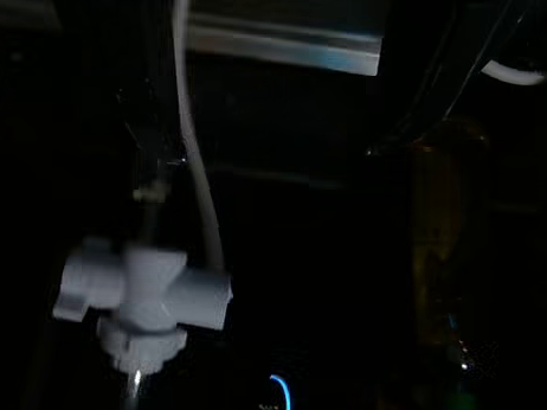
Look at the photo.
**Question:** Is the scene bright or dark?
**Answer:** Dark

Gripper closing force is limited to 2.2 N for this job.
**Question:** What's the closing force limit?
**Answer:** 2.2 N

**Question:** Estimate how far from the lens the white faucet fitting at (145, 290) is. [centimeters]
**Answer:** 22.2 cm

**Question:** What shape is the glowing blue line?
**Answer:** Curved

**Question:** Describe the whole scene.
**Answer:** A very dim view shows a white plastic fitting at the lower left, with a pale tube running down behind it. A shiny metallic bar crosses the top, and dark, glossy shapes hang down from above. A faint amber-coloured object is on the right, and a small blue glowing arc is at the bottom.

